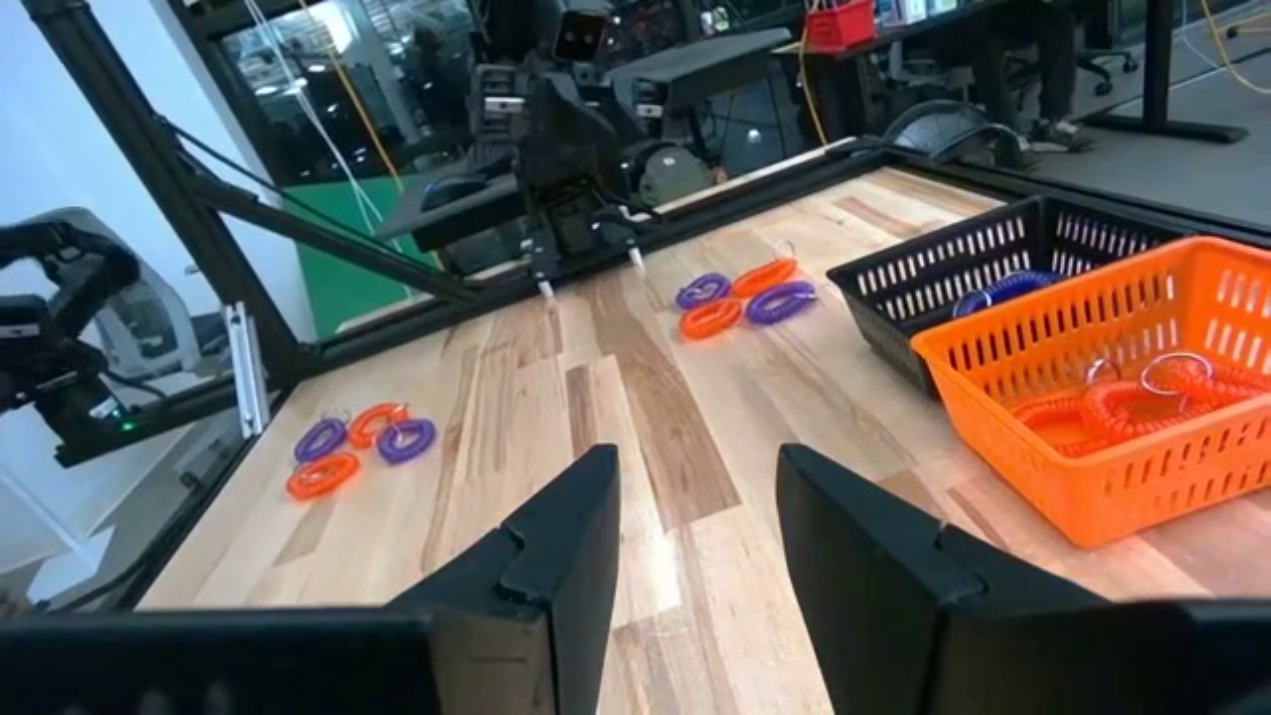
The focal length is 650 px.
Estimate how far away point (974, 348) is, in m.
0.32
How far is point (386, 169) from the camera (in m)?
3.58
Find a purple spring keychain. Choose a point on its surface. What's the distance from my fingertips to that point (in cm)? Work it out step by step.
Where the fingertips would meet: pixel (709, 471), depth ≈ 10.9 cm
Purple spring keychain: pixel (787, 296), depth ≈ 52.1 cm
Ahead = object depth − fingertip depth = 52.1 − 10.9 = 41.2 cm
Right of the fingertips ≈ 10.3 cm
Down from the fingertips ≈ -7.0 cm
Distance = √(ahead² + right² + down²) = √(41.2² + 10.3² + (-7.0)²) = 43.0 cm
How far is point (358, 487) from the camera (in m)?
0.48
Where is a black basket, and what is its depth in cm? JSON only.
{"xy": [1043, 235], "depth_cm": 41.6}
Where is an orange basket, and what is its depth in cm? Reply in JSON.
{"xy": [1180, 298], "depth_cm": 31.4}
